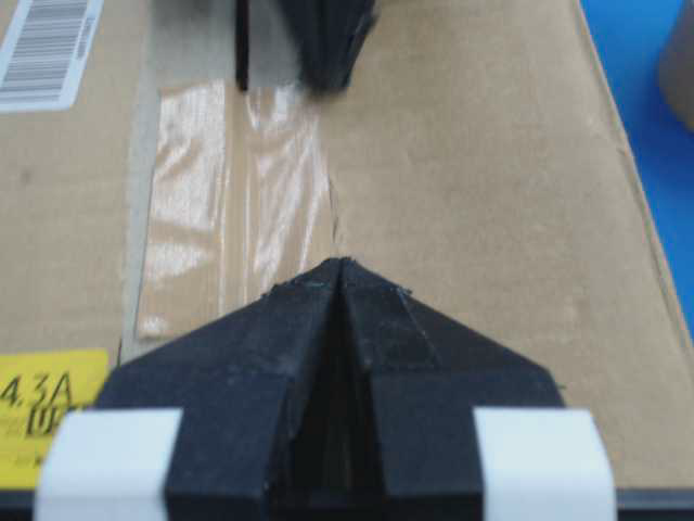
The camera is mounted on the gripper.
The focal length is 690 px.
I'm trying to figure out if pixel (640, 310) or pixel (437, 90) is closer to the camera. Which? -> Closer: pixel (640, 310)
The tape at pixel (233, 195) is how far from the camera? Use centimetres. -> I'd say 17.7 cm.
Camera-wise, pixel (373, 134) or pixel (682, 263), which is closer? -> Pixel (373, 134) is closest.
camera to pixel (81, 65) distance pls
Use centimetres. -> 20.4 cm.
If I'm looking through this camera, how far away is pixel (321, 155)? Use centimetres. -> 18.0 cm, roughly.
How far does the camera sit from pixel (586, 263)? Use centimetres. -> Roughly 16.2 cm from the viewpoint.
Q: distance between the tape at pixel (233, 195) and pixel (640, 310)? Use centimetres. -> ~10.1 cm
